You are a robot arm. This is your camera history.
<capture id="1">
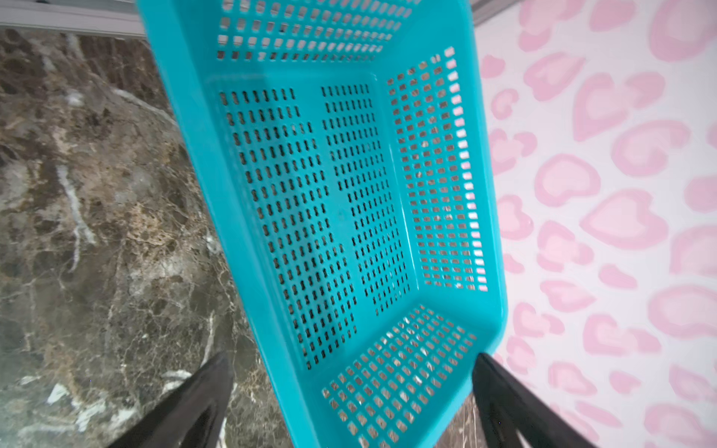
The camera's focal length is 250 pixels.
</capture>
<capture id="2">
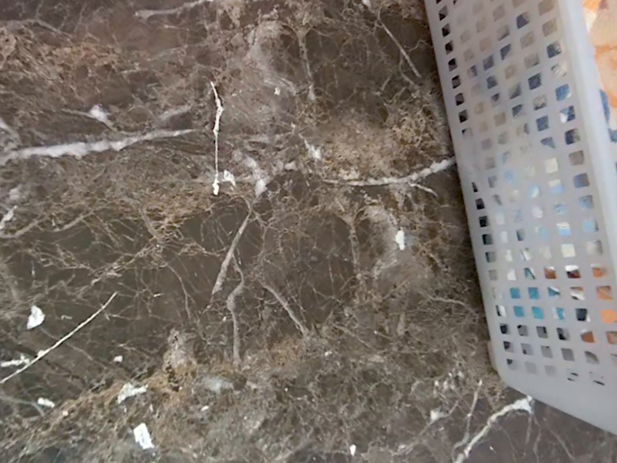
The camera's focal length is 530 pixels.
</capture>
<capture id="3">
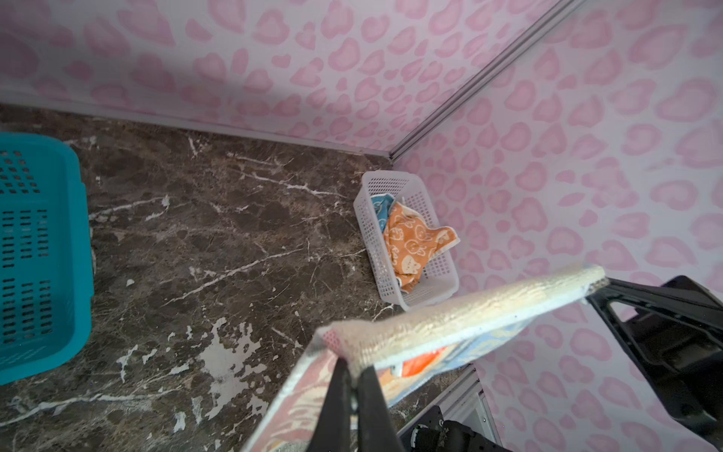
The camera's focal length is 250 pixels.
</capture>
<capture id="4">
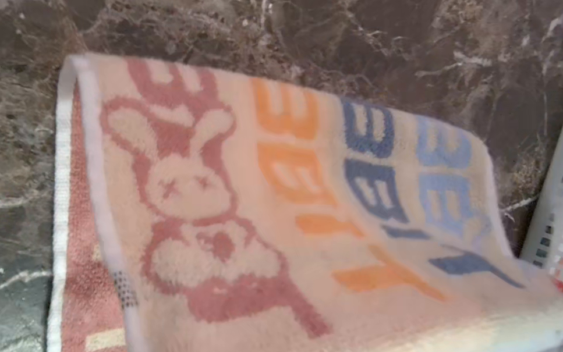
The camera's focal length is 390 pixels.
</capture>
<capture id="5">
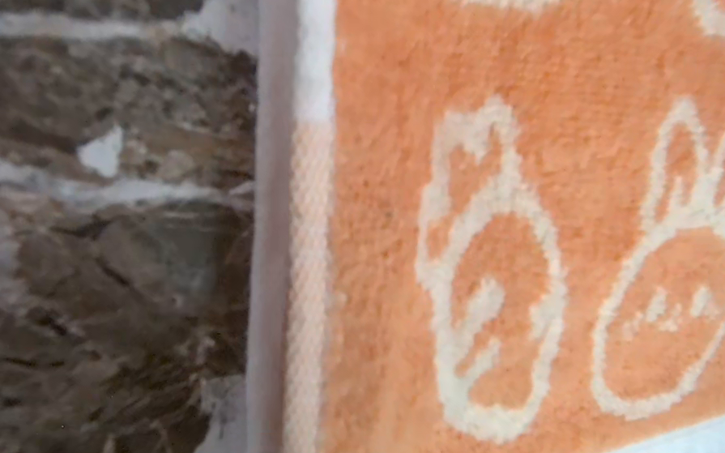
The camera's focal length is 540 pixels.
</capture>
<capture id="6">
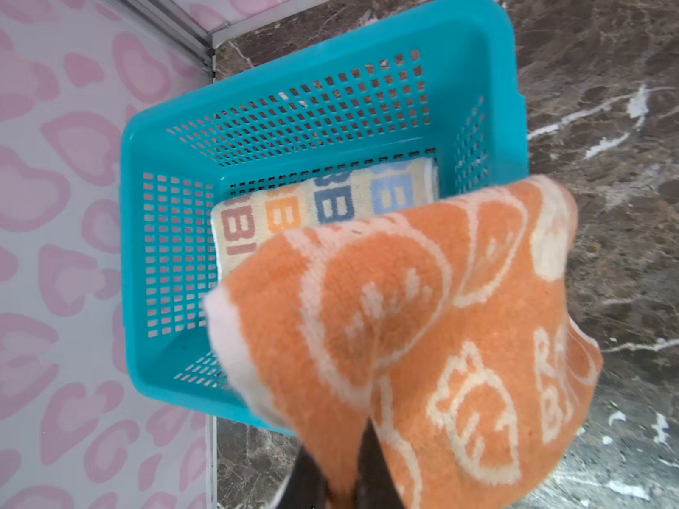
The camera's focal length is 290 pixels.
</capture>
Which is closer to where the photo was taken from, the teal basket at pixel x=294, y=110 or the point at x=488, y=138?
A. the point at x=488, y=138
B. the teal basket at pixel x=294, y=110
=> A
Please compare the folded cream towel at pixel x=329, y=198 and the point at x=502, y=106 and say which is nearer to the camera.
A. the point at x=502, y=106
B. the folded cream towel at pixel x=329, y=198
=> A
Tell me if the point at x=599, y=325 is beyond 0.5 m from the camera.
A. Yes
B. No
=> B
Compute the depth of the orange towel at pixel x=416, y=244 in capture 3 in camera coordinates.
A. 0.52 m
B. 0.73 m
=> B
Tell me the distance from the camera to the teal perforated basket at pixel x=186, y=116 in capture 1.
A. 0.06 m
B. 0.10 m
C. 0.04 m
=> B
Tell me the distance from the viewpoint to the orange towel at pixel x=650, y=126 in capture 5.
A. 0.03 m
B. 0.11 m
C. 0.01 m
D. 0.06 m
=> B
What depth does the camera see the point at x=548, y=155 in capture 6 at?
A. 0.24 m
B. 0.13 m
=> A
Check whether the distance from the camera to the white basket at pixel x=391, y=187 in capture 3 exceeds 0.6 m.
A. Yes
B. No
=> A
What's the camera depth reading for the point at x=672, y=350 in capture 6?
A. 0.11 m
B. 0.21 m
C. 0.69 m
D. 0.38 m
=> B
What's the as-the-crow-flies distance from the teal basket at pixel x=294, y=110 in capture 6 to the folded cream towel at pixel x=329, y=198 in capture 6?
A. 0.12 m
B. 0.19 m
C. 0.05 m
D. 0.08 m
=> D
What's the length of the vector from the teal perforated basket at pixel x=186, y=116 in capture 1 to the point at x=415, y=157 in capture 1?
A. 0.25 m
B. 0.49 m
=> A
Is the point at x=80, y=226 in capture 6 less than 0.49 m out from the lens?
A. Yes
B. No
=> A
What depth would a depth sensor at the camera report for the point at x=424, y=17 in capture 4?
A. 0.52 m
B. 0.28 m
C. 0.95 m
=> B
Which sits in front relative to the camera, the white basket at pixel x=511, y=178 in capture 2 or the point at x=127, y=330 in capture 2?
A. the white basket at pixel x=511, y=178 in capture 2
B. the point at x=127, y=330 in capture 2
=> B
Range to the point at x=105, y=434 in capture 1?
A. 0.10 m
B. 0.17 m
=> B
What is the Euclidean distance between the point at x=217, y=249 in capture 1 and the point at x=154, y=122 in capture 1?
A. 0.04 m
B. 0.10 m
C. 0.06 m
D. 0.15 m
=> B
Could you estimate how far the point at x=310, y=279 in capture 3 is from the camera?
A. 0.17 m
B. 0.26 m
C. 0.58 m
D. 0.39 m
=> C
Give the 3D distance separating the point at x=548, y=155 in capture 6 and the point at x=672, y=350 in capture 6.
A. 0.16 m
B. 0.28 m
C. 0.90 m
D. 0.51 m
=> A
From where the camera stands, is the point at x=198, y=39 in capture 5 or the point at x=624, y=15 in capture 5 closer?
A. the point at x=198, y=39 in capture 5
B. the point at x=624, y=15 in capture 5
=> A
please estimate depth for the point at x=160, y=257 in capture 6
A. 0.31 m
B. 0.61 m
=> A
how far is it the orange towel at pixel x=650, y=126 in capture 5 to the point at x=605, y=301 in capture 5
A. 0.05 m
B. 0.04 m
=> B
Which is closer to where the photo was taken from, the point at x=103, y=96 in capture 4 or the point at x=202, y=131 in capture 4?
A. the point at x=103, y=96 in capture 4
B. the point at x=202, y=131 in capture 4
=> A
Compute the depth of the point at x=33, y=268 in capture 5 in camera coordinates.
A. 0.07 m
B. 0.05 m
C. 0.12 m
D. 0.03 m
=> A
